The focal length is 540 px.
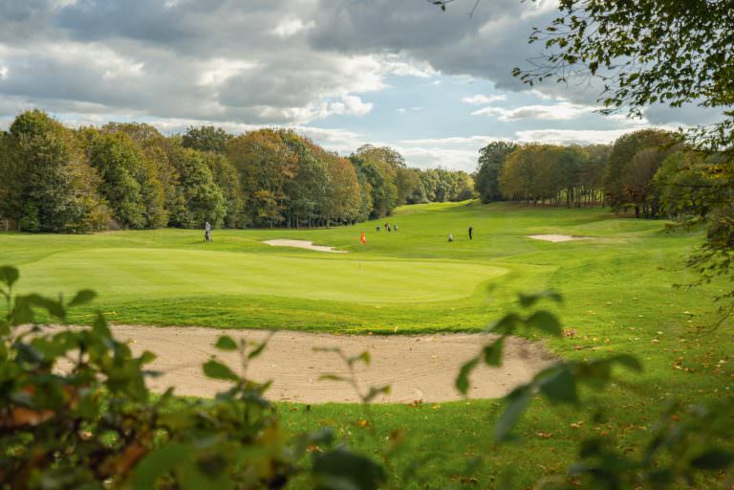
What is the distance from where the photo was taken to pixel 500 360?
132 cm

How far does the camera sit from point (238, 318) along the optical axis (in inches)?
619

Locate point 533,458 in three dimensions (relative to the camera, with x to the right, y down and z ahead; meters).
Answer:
(2.03, 2.60, 6.62)

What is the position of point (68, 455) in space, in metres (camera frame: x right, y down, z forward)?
(-0.86, 0.60, 1.56)

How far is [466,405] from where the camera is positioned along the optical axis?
9.53 m

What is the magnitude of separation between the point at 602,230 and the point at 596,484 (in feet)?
205

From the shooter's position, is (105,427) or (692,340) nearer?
(105,427)

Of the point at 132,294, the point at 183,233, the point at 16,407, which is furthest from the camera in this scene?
the point at 183,233

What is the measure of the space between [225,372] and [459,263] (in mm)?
28853

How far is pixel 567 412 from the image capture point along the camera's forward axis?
27.5 ft

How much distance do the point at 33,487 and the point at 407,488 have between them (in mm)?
5070

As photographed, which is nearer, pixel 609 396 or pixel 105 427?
pixel 105 427

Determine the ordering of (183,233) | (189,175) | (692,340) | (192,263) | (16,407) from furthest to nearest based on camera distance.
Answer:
1. (189,175)
2. (183,233)
3. (192,263)
4. (692,340)
5. (16,407)

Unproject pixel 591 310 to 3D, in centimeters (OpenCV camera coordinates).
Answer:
(672, 196, 1633)

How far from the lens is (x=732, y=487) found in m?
5.46

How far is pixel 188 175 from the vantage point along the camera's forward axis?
260 feet

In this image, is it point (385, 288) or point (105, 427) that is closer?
point (105, 427)

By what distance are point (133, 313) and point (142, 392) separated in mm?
15819

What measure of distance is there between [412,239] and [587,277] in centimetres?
3278

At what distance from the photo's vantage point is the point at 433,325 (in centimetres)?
1544

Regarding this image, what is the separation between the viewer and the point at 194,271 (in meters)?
23.0

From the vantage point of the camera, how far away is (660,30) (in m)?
9.26

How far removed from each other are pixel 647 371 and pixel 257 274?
641 inches
